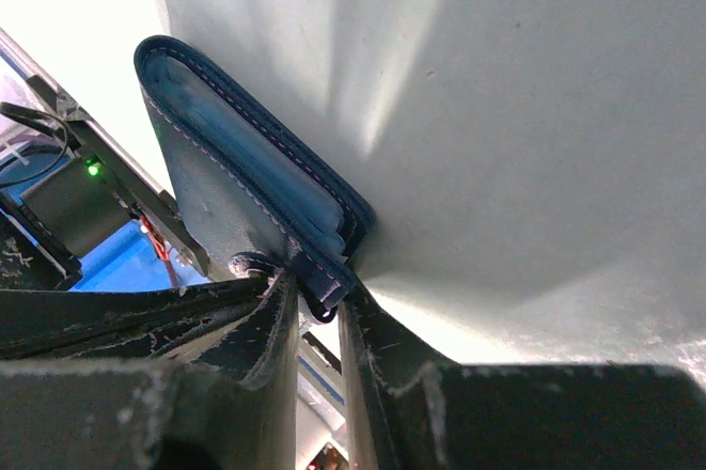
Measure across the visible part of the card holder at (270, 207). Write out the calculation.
Real span ≈ 7.0 cm
Edge pixels: (143, 96), (353, 286)
Apparent span = √((353 - 143)² + (286 - 96)²) = 283 px
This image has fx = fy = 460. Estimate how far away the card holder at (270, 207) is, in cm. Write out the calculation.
Distance from the camera = focal length × real span / apparent span = 460 × 7.0 / 283 = 11.4 cm
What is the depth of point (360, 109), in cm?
8.2
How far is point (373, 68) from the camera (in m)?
0.07
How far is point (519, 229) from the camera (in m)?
0.07
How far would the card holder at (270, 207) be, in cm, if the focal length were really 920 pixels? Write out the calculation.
Distance from the camera = focal length × real span / apparent span = 920 × 7.0 / 283 = 22.8 cm
